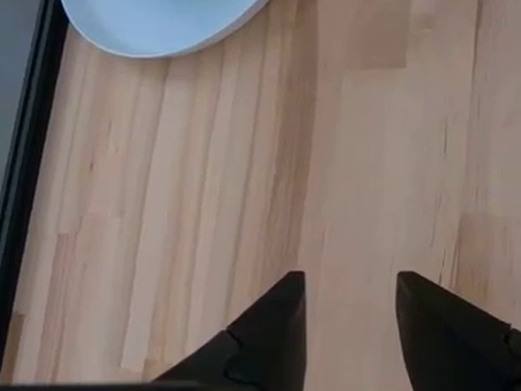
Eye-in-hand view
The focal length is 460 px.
Lateral offset, tool tip to the plate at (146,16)? Reply in plain English. Roughly 16.3 cm to the left.
Vertically, in the gripper's view, how far is the plate from the jaws' center line? Reply in plain English. That's 8.9 cm up, gripper frame.
how far till the fingertips are even with the plate
Reply in plain English. 35.2 cm more.
